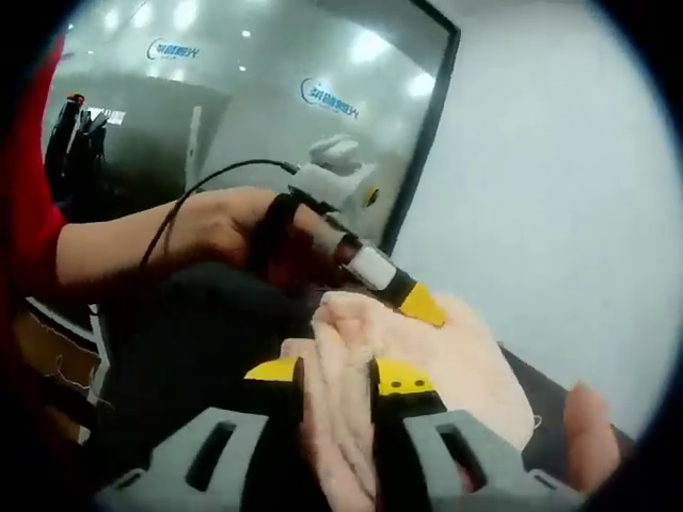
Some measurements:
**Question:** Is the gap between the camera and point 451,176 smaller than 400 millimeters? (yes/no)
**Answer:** No.

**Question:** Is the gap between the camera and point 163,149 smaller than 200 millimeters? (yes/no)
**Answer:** No.

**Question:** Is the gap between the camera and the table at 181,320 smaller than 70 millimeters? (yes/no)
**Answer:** No.

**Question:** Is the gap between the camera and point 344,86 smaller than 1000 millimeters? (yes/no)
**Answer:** Yes.

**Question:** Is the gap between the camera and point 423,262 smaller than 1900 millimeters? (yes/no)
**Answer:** Yes.

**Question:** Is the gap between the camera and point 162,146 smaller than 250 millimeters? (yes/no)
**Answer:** No.

